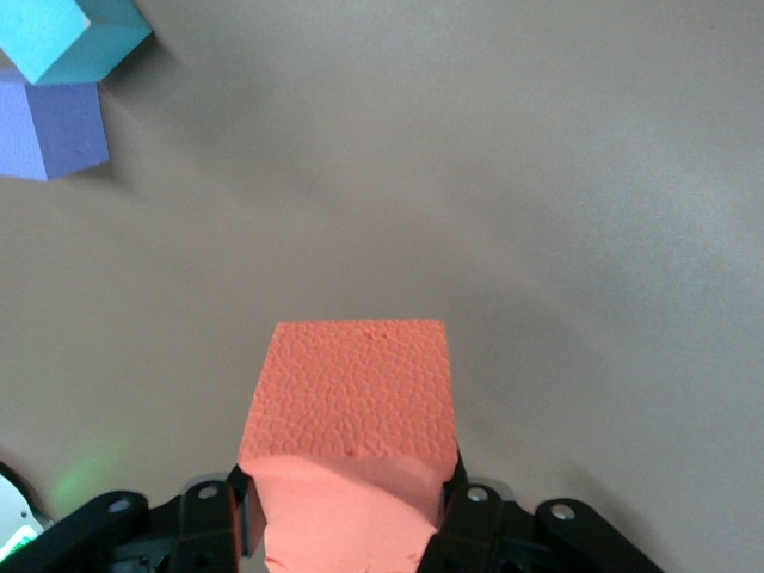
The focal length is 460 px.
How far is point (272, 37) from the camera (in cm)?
30.0
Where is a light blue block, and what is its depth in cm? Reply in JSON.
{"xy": [72, 36], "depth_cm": 26.2}
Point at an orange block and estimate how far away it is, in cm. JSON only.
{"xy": [353, 430], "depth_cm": 12.5}
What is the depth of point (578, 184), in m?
0.316
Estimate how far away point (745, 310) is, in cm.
34.1
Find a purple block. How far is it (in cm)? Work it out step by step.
Pixel: (54, 125)
Endpoints: (54, 86), (54, 178)
Apparent size = 178 - 86 = 92 px
Actual size: about 5.8 cm
Depth = focal length * actual size / apparent size = 460 * 5.8 / 92 = 29.0 cm
